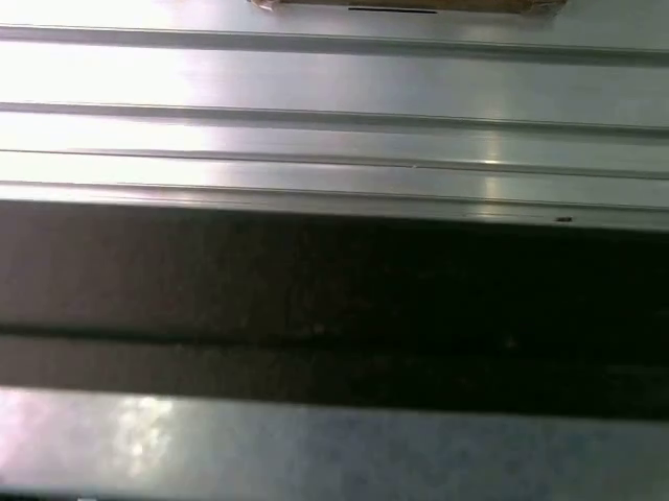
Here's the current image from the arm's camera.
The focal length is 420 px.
[request] For this image, determine the depth of the surface at column 429, row 185. I need it in centimetres.
[reply] 21 cm.
[request] is the surface at column 475, row 100 closer than 10 cm to the camera
[reply] No.
[request] What is the distance between the camera and the surface at column 151, row 152 in centimetres?
[reply] 21 cm.
[request] From where this photo was taken, how far away is the surface at column 410, row 76 in centimetres?
[reply] 21 cm.
[request] Any idea how far the surface at column 509, row 108 is from the surface at column 579, row 119 in centimetres?
[reply] 4 cm.
[request] Guess how far the surface at column 579, row 119 is from the lens. I need it in centimetres.
[reply] 21 cm.
[request] How far off is the surface at column 620, row 196 from whoever took this picture in centimetres?
[reply] 21 cm.
[request] Guess how far the surface at column 509, row 108 is from the lens. I need it in centimetres.
[reply] 21 cm.
